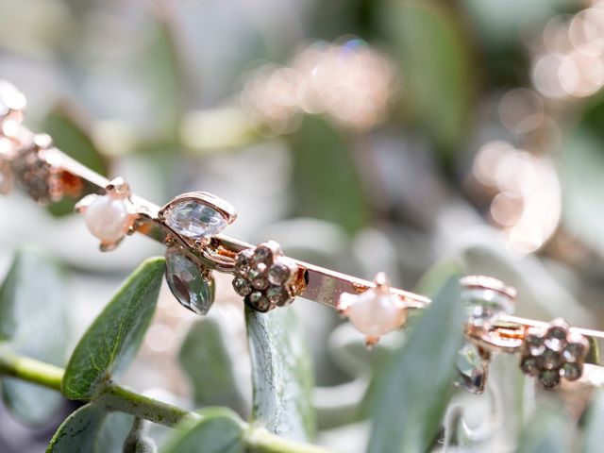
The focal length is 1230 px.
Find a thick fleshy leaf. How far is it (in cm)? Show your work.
Location: (115, 333)
Edges: (72, 397), (162, 258)
Apparent size = sqrt((162 - 72)^2 + (397 - 258)^2) = 166 px
Physical size: about 1.6 cm
Depth = focal length * physical size / apparent size = 1230 * 1.6 / 166 = 11.9 cm
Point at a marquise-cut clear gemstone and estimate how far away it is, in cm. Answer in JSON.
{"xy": [188, 282], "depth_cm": 12.3}
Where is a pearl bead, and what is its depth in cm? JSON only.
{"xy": [377, 312], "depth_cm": 12.6}
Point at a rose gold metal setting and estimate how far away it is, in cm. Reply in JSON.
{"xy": [203, 200], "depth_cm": 12.5}
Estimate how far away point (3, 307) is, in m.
0.135
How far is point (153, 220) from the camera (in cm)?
12.9
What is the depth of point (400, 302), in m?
0.127
